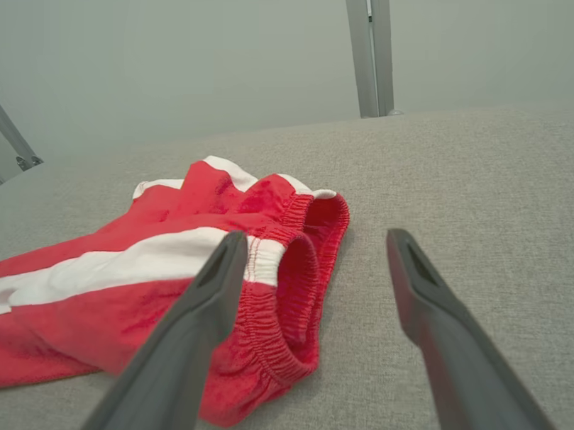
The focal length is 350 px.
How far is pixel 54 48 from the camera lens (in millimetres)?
740

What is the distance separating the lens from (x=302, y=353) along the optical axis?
184mm

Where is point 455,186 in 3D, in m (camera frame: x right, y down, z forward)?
(0.137, -0.023, 0.276)

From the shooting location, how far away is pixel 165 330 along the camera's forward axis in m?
0.075

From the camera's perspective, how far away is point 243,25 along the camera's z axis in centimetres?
63.9

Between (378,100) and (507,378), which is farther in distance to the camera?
(378,100)

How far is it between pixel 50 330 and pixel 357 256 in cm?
19.1

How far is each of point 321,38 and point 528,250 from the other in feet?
1.785

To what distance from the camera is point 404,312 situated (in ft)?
0.293

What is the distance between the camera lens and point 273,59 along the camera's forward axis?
0.665 m

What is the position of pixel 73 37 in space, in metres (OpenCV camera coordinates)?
(-0.436, -0.363, 0.714)

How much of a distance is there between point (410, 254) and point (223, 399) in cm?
11.2

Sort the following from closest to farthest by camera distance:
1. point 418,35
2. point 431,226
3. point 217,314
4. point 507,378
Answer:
point 507,378 < point 217,314 < point 431,226 < point 418,35

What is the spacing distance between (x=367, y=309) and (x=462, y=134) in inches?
8.91

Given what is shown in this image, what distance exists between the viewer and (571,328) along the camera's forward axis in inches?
6.81

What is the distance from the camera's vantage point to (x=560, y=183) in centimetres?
25.3

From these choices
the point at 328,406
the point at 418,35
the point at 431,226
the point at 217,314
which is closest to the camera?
the point at 217,314

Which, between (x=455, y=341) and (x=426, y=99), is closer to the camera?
(x=455, y=341)

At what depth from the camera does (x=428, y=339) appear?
0.250 feet

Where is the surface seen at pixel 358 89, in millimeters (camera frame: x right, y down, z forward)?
(140, -246, 673)

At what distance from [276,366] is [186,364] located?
97 millimetres

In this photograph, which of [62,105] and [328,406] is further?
[62,105]

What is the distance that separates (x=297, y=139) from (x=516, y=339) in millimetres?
300
